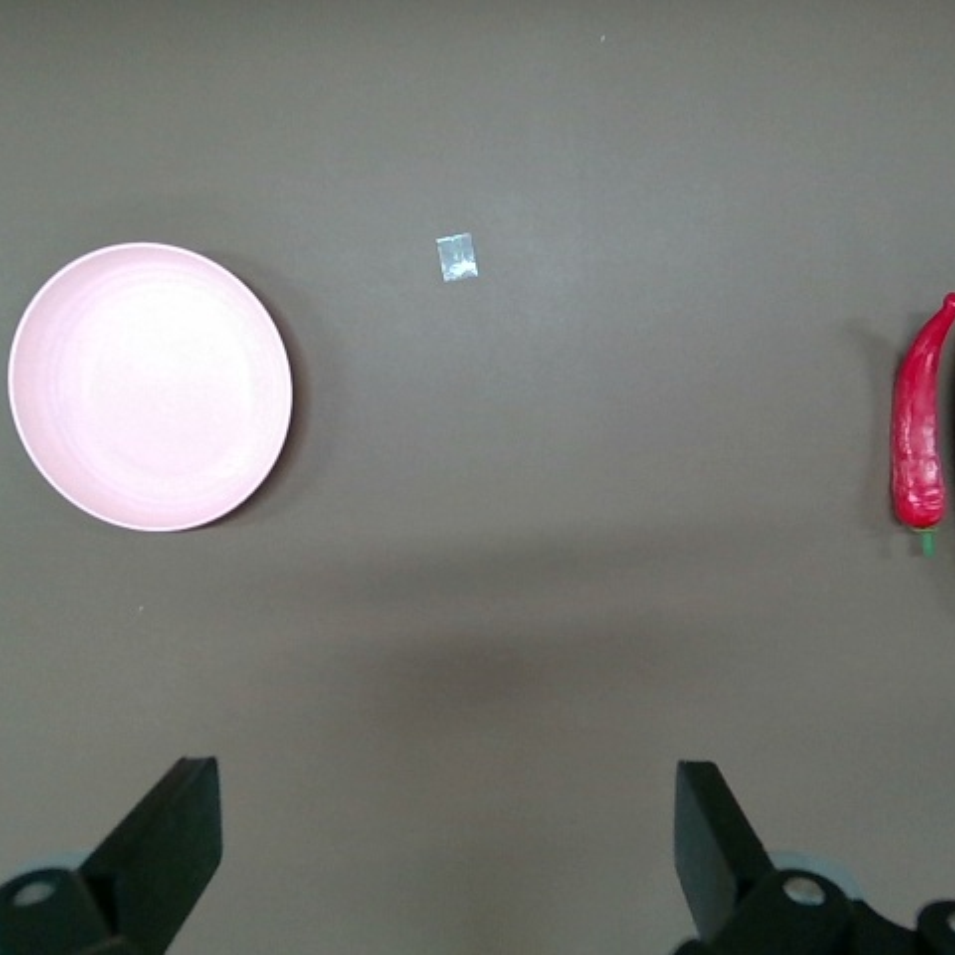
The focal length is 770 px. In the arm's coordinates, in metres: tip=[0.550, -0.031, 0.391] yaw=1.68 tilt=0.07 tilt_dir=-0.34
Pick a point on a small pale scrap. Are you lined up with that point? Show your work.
Small pale scrap: pixel (456, 257)
Spot straight below the gripper: (503, 487)
Error right in the image ≈ -0.031 m
Error up in the image ≈ 0.161 m
Image right, in the arm's axes = (cos(yaw), sin(yaw)) = (cos(1.68), sin(1.68)) = (-0.109, 0.994)
Image up, in the arm's axes = (-sin(yaw), cos(yaw)) = (-0.994, -0.109)
Move = error right * image right + error up * image up = -0.031 * (-0.109, 0.994) + 0.161 * (-0.994, -0.109) = (-0.157, -0.048) m
Target = tip + move = (0.550, -0.031) + (-0.157, -0.048) = (0.393, -0.079) m
Length of the move = sqrt((-0.157)^2 + (-0.048)^2) = 0.164 m
Lined up (within 0.02 m)? 0.164 >= 0.02, so no
